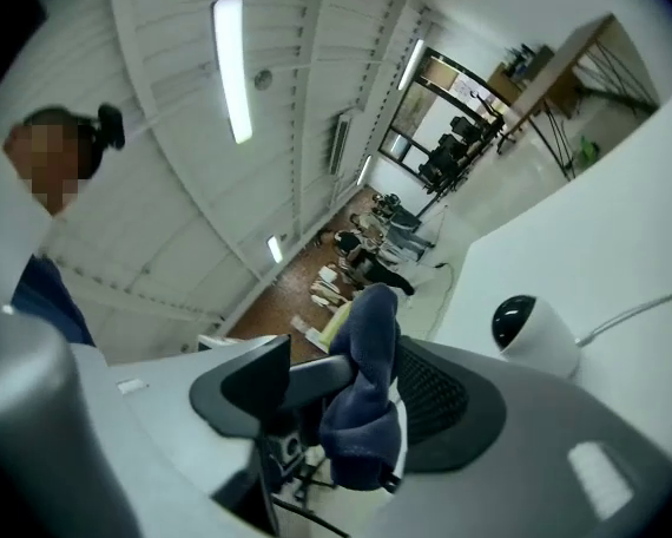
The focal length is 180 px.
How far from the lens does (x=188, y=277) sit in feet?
8.197

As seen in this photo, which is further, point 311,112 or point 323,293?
point 323,293

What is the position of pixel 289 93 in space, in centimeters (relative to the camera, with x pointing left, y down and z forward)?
(64.1, -224.2, 167.0)

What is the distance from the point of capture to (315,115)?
92.97 inches

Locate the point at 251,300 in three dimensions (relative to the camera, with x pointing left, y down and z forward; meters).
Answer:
(2.304, 0.874, 4.673)

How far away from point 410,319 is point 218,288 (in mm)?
3752

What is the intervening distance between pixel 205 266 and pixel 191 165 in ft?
5.922

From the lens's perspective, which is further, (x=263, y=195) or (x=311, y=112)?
(x=263, y=195)

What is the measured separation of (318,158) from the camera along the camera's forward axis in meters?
3.448

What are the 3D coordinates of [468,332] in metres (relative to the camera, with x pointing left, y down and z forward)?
(-0.253, 0.127, 0.288)

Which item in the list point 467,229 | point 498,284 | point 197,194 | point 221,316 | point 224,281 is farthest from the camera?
point 221,316

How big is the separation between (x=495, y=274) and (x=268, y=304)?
5031 millimetres

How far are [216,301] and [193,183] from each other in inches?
121.90

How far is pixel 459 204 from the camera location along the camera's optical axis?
2.979 m

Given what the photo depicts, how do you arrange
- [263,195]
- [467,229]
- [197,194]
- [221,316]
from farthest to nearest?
[221,316], [263,195], [467,229], [197,194]

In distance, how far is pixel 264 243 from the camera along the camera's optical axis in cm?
408.8

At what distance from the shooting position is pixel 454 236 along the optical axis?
97.32 inches

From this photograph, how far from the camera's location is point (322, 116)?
251.3cm

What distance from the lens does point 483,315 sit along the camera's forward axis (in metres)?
0.275

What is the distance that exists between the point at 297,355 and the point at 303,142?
15.500ft

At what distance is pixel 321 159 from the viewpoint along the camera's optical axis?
356.3 centimetres

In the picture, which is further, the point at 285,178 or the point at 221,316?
the point at 221,316

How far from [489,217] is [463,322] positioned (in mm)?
2358
